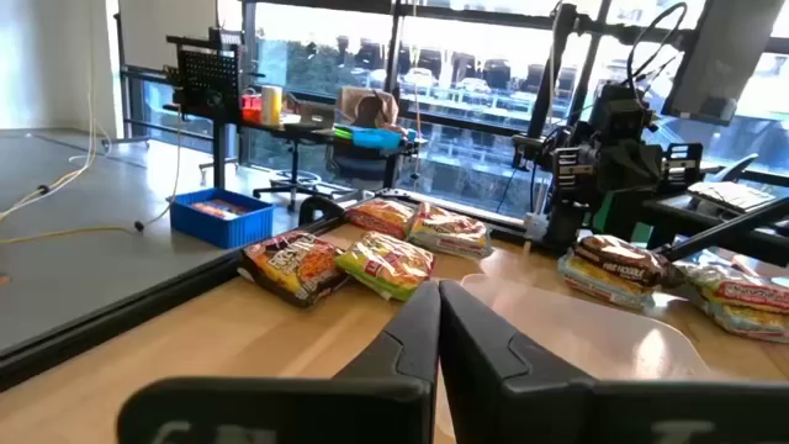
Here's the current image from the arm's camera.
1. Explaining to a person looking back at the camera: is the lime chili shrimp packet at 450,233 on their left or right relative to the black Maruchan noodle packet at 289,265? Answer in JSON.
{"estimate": "left"}
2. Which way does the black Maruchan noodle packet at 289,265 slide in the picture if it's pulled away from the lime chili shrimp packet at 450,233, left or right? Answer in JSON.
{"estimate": "left"}
